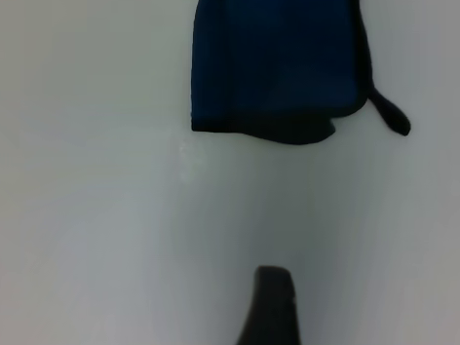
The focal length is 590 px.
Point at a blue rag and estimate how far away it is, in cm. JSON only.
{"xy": [280, 49], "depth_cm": 41.9}
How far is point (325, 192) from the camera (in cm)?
42.2
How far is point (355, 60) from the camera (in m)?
0.426
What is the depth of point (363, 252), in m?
0.420
